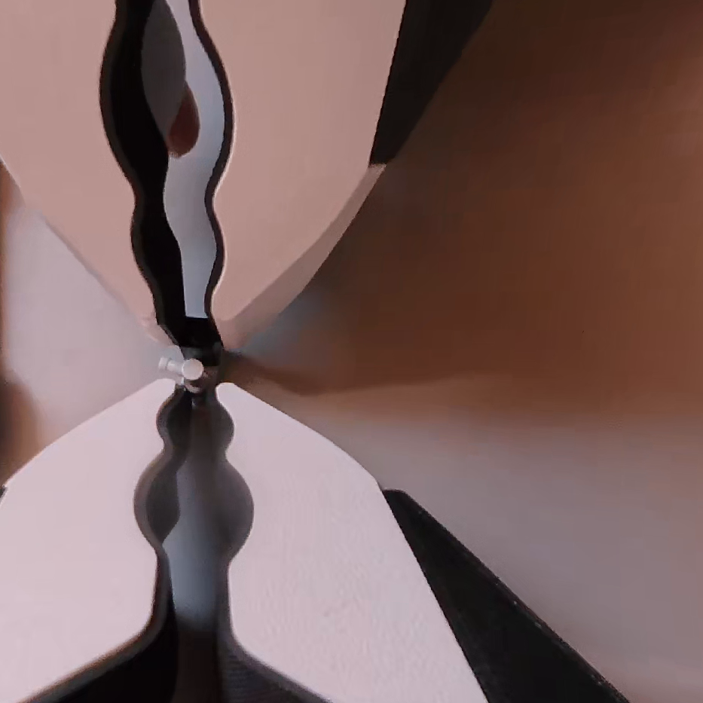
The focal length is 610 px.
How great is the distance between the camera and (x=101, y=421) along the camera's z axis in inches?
3.99

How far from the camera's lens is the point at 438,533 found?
9.0 centimetres

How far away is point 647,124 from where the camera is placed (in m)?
0.186

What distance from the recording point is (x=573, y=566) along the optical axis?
5.67 inches

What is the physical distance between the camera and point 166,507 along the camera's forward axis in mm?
97

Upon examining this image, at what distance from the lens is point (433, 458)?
0.148 m
